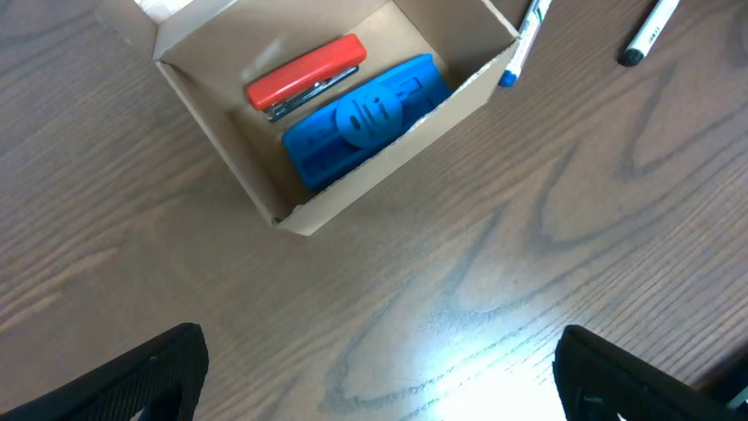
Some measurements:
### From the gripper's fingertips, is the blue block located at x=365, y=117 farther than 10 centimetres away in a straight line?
Yes

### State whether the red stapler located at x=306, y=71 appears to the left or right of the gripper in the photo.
left

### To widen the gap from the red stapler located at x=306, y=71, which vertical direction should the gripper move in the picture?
down

